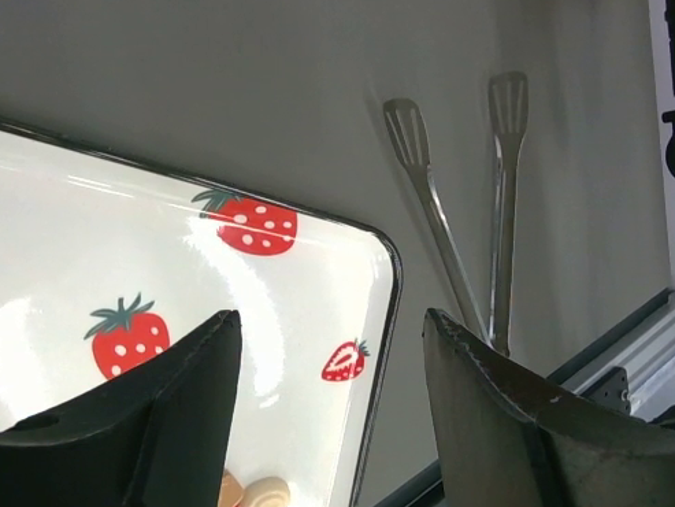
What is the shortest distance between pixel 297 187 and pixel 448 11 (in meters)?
0.215

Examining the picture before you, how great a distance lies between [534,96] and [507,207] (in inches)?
4.62

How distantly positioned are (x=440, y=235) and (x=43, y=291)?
1.025 ft

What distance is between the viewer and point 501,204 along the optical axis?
0.517m

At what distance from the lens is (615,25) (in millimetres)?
612

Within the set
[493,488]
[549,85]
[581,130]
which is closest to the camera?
[493,488]

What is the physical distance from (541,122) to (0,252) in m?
0.486

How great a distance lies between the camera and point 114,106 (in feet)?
1.022

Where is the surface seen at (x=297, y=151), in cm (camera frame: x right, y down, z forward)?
(-2.9, -7.3, 38.5)

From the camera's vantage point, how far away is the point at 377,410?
43.3 cm

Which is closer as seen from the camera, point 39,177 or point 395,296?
point 39,177

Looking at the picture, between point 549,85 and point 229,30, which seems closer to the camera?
point 229,30

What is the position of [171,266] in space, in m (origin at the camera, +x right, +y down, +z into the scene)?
(-0.105, 0.008, 0.337)

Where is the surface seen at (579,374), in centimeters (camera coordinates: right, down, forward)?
(28.6, 14.3, 63.3)

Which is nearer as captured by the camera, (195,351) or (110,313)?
(195,351)

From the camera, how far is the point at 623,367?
66.6 cm

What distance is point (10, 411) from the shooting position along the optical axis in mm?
291

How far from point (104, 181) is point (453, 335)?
254 mm

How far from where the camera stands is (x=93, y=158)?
0.980 ft

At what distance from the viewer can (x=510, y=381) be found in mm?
93

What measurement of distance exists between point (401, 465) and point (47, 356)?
30.8 centimetres

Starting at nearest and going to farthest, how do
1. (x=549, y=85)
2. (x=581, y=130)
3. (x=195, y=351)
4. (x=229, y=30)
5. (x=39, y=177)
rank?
(x=195, y=351), (x=39, y=177), (x=229, y=30), (x=549, y=85), (x=581, y=130)

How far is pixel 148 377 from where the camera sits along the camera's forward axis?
0.095 metres
